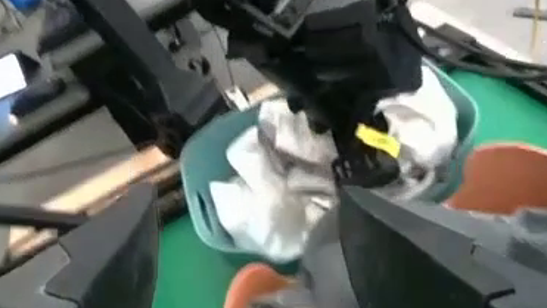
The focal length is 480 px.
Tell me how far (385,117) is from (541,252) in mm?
182

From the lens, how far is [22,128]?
82.9 cm

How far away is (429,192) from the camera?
1.415 ft

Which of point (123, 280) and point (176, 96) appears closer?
point (123, 280)

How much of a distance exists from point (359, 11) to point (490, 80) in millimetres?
357

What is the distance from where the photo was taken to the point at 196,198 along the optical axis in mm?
529

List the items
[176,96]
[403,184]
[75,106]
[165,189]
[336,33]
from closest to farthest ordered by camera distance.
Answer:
[336,33]
[403,184]
[176,96]
[165,189]
[75,106]

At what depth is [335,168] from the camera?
438 millimetres

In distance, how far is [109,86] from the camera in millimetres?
846

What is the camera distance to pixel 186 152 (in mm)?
554

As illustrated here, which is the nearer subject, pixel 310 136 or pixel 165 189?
pixel 310 136

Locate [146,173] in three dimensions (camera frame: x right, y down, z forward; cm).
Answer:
(-19.4, 2.9, 71.2)

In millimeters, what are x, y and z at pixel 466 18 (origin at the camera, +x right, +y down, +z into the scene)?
(819, -588, 2138)

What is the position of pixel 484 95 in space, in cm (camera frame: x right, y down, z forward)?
(25.1, -7.3, 61.1)

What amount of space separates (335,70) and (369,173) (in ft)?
0.326

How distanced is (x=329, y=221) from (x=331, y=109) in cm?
10.1

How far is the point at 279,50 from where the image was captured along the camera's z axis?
38.0cm

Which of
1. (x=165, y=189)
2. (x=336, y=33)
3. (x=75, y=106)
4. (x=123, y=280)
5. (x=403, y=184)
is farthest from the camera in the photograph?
(x=75, y=106)

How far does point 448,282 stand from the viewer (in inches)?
2.90

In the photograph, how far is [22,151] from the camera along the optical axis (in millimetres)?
841

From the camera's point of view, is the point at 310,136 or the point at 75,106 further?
the point at 75,106

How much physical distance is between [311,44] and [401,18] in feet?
0.215

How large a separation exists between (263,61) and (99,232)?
327mm
